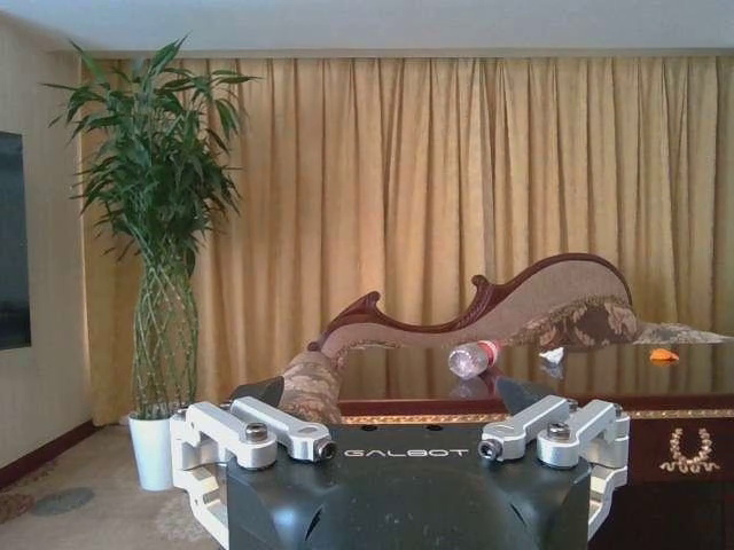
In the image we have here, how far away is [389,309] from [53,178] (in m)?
2.127

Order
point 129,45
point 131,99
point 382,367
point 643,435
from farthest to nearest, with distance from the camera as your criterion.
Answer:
point 129,45 > point 131,99 > point 382,367 > point 643,435

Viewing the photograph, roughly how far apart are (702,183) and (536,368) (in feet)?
9.389

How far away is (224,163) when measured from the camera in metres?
2.794

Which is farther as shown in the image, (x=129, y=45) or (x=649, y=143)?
(x=649, y=143)

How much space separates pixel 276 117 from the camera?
285.5cm

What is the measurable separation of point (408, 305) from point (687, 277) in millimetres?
1878

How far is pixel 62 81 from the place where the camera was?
104.55 inches

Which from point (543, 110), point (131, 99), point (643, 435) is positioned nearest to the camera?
point (643, 435)

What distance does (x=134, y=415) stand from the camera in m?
2.143

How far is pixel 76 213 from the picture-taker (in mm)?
2763

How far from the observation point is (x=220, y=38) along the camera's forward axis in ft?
8.262

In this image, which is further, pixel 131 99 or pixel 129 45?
pixel 129 45

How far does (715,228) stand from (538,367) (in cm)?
284.0

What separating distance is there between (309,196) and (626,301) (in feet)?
6.323

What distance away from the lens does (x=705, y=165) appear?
2.945 metres

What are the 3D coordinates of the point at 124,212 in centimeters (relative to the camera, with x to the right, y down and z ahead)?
(-112.1, -31.5, 206.1)

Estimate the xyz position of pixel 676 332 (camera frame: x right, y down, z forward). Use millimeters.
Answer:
(1332, 225, 1944)

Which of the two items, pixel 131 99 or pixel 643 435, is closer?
pixel 643 435

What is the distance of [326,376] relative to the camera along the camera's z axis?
6.173 ft

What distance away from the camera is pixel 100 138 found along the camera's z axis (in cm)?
276.2

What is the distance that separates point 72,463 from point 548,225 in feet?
10.277

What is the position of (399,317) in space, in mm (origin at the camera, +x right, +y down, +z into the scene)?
(196, 236, 2890)
